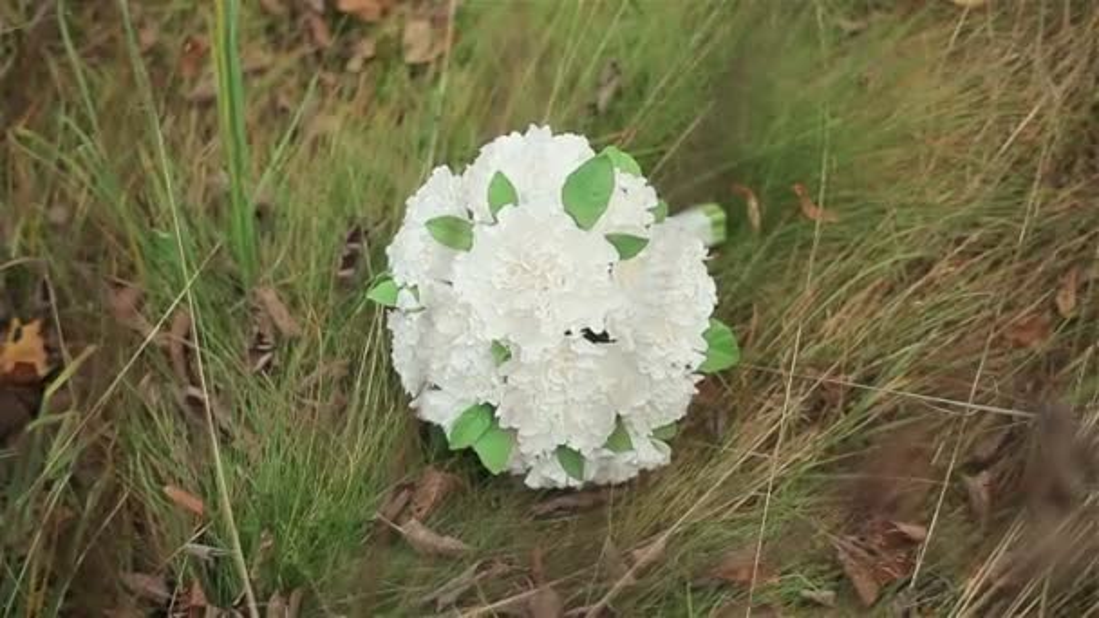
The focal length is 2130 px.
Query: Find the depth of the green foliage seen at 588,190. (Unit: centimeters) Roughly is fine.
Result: Approximately 127 cm.
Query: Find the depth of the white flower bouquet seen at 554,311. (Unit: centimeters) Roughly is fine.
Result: Approximately 125 cm.
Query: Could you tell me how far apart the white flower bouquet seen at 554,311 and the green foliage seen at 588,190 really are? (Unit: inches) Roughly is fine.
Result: That's roughly 3 in.
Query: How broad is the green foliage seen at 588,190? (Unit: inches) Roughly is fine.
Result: About 1 in, judging by the image.
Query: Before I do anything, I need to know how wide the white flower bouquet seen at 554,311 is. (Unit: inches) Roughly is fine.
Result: About 9 in across.
